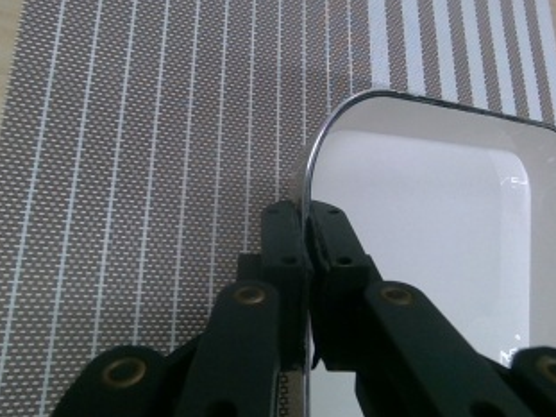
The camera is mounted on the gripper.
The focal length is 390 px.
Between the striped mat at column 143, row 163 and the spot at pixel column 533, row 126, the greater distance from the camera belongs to the spot at pixel column 533, row 126.
